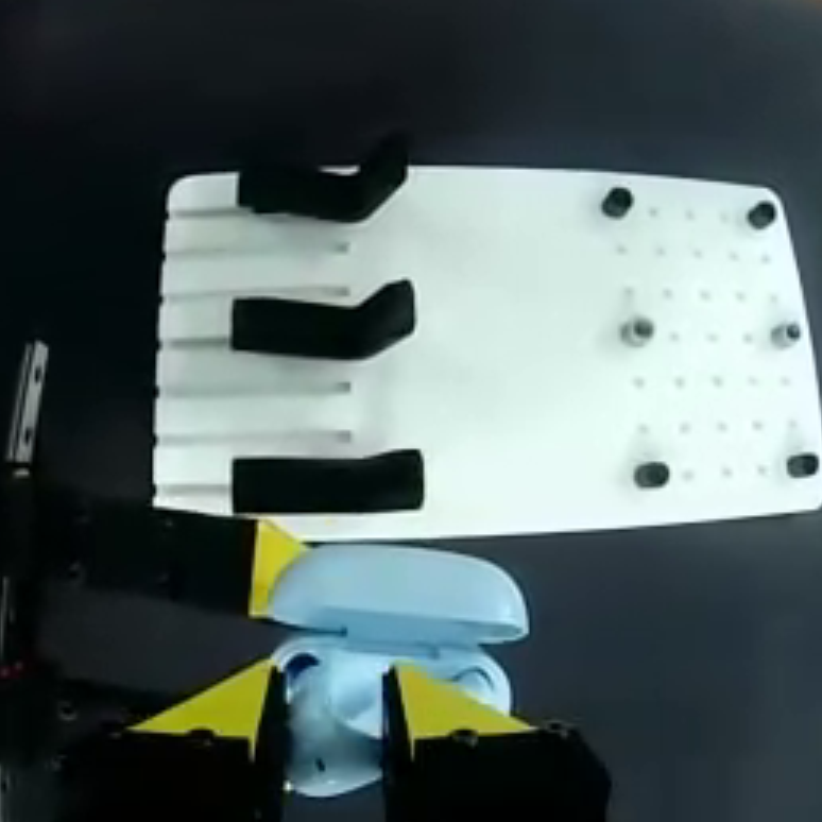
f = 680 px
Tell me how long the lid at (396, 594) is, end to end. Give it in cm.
4.4

